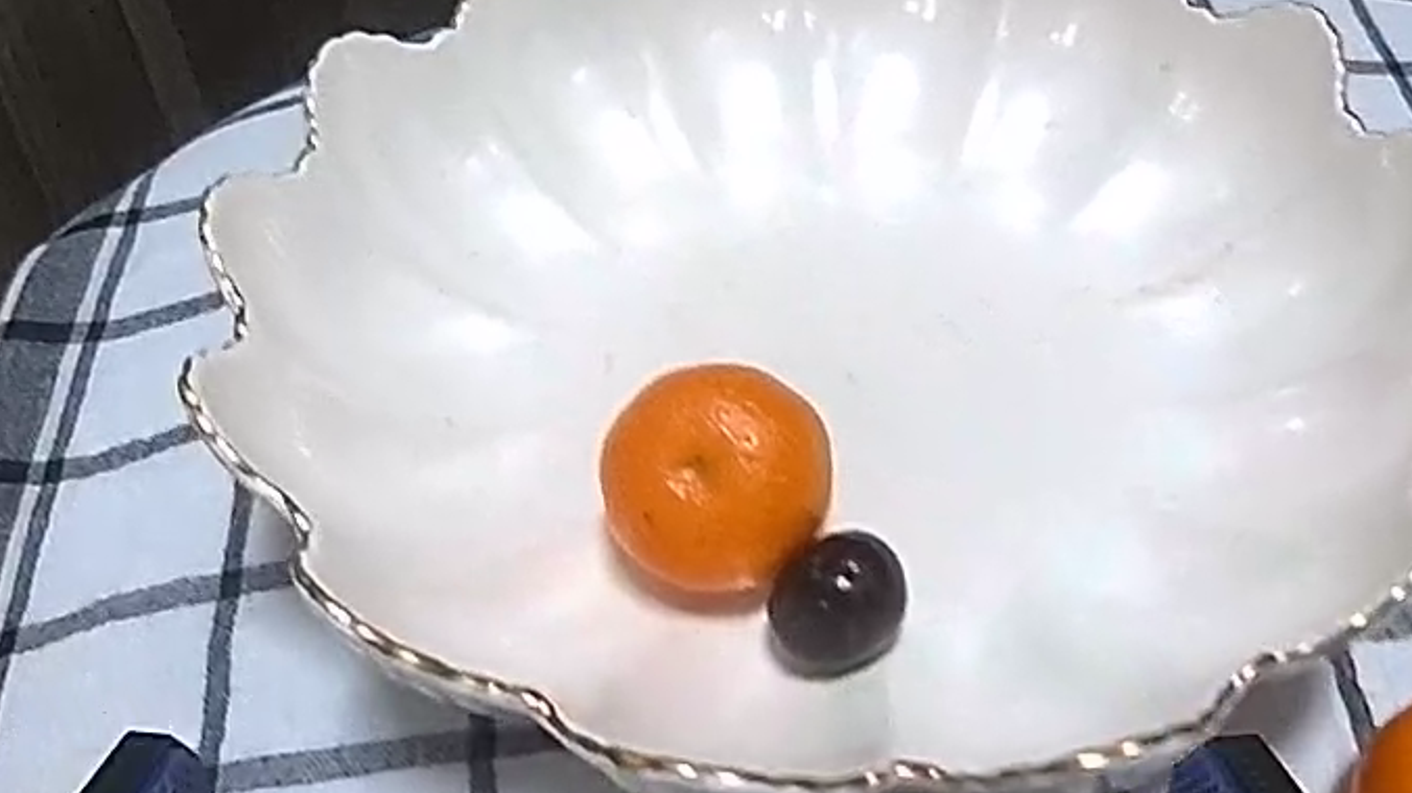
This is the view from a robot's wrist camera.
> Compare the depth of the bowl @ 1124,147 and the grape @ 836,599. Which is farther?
The bowl.
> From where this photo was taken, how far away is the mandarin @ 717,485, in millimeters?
245 mm.
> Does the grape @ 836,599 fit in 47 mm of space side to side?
Yes.
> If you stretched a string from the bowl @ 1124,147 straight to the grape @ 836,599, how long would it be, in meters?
0.174 m.
